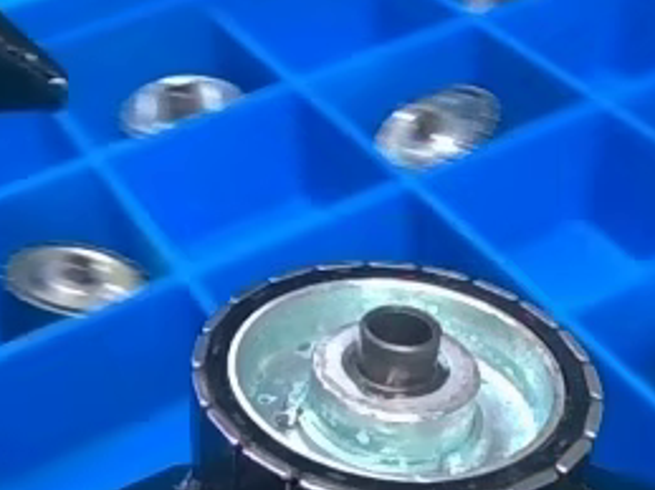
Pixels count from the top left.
Please tell me the depth of the surface at <24, 210> as seen from the camera. Roughly is fine. Use a full sentence.
Answer:
The surface at <24, 210> is at a depth of 22 cm.
Report the depth value at the surface at <560, 349>. Roughly is fine. Use a full sentence.
Answer:
Relative to the camera, the surface at <560, 349> sits at a depth of 10 cm.
How much distance separates the camera from the surface at <633, 286>? Roughly is fine. Use a full sentence.
Answer:
The camera sees the surface at <633, 286> at a depth of 19 cm.
The surface at <238, 387> or the surface at <69, 190>, which one's closer? Use a full sentence.
Answer:
In the comparison between the surface at <69, 190> and the surface at <238, 387>, the closer to the camera is the surface at <238, 387>.
For the log: distance between the surface at <3, 316> and the surface at <304, 256>? Roughly is fine. Use a full sentence.
Answer:
In the real scene, the surface at <3, 316> and the surface at <304, 256> are separated by 6 cm, point to point.
Please tell me the depth of the surface at <304, 256> as seen from the camera. Roughly is fine. Use a full sentence.
Answer:
As far as I can tell, the surface at <304, 256> is 21 cm from the camera.
Give an estimate of the distance between the surface at <560, 349> and the surface at <633, 286>. Roughly is fine. Reply in plain English.
Answer:
Straight-line distance, the surface at <560, 349> to the surface at <633, 286>: 10 cm.
Please tell me the depth of the surface at <3, 316> as seen from the camera. Roughly is fine. Use a full sentence.
Answer:
The distance between the lens and the surface at <3, 316> is 21 cm.
